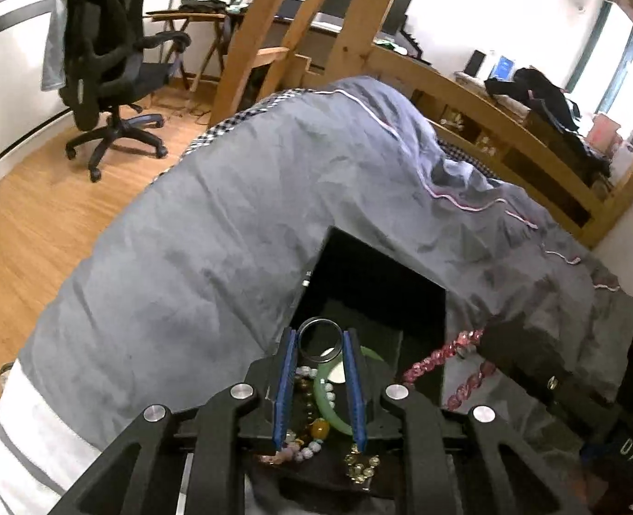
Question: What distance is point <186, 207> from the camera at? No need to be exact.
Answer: Around 217mm.

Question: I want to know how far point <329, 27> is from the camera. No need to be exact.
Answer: Around 1292mm.

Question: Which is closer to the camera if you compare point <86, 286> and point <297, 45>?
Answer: Point <86, 286>.

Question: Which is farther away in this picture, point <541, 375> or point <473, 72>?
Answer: Point <473, 72>.

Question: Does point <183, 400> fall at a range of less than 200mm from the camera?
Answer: Yes.

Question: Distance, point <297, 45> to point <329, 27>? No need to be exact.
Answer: Around 1070mm.

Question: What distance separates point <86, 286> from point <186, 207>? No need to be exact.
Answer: Around 105mm.

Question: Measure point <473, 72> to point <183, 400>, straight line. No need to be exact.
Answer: Around 2033mm.

